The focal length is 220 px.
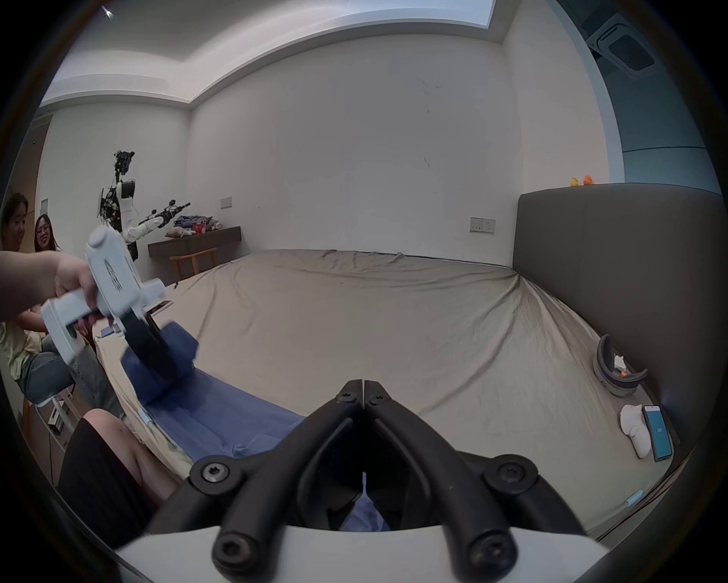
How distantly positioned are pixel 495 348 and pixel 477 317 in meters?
0.16

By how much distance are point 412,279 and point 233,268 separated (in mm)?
1058

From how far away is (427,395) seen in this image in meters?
0.34

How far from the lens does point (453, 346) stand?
0.47 metres

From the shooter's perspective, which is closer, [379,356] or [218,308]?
[379,356]

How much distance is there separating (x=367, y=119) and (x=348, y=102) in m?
0.23

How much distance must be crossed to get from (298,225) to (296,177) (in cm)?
37.8

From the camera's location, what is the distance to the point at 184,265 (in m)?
1.40

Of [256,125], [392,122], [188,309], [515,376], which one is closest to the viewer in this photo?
[515,376]

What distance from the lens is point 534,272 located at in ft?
2.97

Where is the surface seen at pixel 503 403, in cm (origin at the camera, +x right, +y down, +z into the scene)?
(24.5, 19.6, 29.4)

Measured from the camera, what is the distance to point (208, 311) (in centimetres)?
61.9

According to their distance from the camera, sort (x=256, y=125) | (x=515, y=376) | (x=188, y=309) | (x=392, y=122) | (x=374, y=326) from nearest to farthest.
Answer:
(x=515, y=376) < (x=374, y=326) < (x=188, y=309) < (x=392, y=122) < (x=256, y=125)

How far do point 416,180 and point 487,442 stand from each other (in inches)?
55.25

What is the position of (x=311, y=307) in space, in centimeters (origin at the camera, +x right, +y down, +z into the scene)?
(-16.6, 5.0, 67.1)

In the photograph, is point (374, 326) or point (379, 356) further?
point (374, 326)

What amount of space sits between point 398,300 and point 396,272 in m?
0.34

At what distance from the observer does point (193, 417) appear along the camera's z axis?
0.24m

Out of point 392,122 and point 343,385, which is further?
point 392,122

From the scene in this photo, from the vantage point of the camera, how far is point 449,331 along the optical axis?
532mm

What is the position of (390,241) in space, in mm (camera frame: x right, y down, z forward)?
(180, -345, 1443)

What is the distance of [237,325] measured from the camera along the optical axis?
55.1 cm

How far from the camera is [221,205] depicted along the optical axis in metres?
1.70
